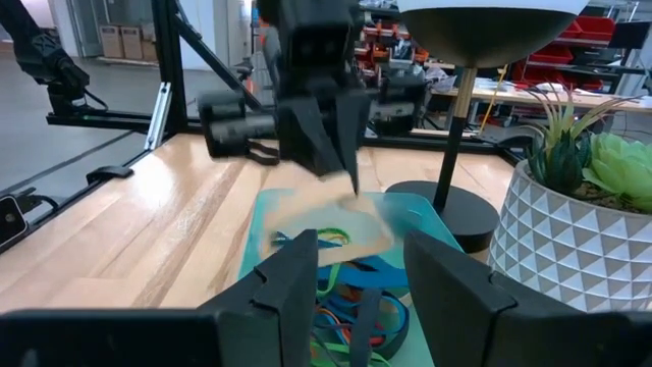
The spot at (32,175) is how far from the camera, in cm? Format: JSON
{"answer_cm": 214.8}
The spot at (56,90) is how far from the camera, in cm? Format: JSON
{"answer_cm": 68.9}
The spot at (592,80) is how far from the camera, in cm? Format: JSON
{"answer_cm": 357.2}
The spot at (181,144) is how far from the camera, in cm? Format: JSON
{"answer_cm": 66.4}
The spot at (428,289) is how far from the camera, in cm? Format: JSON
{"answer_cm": 8.6}
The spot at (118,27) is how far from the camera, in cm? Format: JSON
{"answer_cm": 468.7}
